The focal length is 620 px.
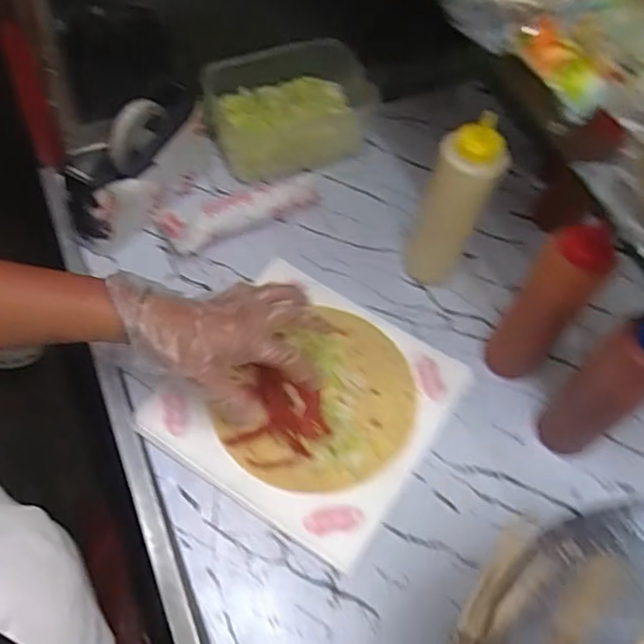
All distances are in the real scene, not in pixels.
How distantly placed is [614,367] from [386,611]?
28.4 centimetres

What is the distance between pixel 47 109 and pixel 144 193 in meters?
0.163

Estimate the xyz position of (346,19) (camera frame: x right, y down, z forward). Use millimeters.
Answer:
(30, -419, 902)

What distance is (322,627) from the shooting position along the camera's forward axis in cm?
51.7

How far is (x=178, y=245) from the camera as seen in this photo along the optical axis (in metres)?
0.718

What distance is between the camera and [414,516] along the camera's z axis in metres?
0.581

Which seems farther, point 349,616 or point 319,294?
point 319,294

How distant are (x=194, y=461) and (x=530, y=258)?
1.517ft

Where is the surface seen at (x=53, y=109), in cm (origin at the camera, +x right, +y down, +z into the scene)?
(-32.1, -25.3, 73.4)

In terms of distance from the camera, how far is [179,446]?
593mm

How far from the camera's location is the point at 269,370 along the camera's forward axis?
24.66 inches

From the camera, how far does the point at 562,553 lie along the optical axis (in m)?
0.427

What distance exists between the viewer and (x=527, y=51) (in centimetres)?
53.2

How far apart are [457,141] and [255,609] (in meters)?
0.474

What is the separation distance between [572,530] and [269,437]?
282 mm

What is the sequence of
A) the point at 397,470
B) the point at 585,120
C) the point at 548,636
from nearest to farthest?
1. the point at 548,636
2. the point at 585,120
3. the point at 397,470

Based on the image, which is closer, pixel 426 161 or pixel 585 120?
pixel 585 120

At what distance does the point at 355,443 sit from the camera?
60.9cm

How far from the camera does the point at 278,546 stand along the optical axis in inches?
21.61

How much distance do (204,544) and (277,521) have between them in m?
0.070

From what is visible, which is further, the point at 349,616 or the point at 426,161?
the point at 426,161

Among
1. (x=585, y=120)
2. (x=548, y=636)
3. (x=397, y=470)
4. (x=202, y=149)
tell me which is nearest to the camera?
(x=548, y=636)

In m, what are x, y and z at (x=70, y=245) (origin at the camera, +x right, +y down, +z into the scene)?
(-0.298, -0.089, 0.716)
